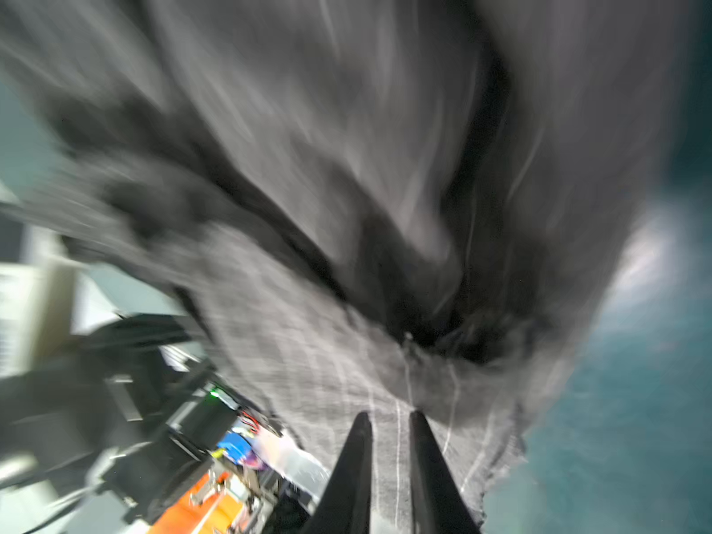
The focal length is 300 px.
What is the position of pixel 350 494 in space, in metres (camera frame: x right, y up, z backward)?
(-0.001, -0.044, -0.063)

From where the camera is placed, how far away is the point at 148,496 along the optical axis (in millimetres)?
363

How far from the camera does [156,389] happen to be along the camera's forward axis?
7.83 inches

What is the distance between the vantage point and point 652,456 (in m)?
0.104

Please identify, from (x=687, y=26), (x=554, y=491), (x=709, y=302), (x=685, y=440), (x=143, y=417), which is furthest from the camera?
(x=143, y=417)

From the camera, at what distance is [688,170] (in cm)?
5.6

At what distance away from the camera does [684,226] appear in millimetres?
61

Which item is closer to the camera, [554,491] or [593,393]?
[593,393]

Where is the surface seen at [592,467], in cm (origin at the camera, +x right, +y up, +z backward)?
(10.4, -8.2, -12.6)

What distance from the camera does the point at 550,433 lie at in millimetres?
128

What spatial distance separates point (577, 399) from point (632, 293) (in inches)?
2.07

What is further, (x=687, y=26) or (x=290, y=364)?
(x=290, y=364)

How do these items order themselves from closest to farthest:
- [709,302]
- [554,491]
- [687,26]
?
1. [687,26]
2. [709,302]
3. [554,491]

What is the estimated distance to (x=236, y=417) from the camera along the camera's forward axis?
0.476 m

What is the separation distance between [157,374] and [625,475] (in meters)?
0.251

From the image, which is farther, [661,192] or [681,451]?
[681,451]

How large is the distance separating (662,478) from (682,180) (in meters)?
0.116

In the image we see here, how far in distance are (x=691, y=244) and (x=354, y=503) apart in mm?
92

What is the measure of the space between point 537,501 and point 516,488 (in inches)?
0.48

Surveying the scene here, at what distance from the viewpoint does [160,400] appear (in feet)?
0.658

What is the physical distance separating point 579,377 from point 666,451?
40mm

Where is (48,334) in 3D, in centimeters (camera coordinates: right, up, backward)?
(-15.6, -3.2, -16.8)

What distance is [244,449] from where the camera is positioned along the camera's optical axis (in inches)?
31.68
